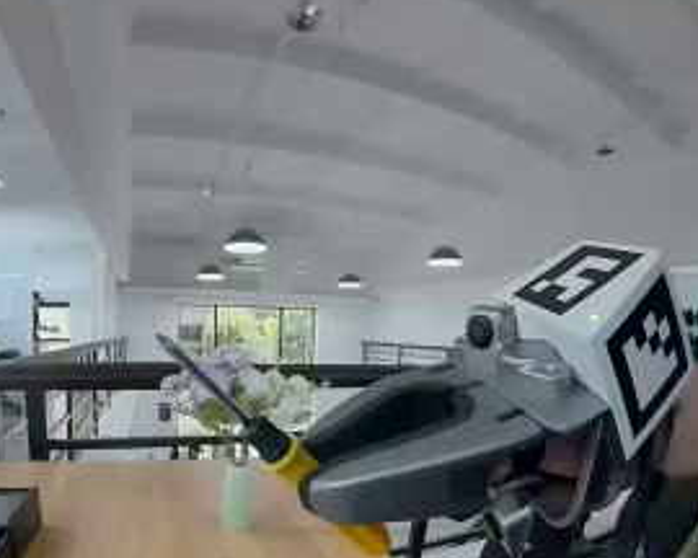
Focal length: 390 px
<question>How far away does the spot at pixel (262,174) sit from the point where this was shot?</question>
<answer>5.52 meters</answer>
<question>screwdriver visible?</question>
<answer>Yep</answer>
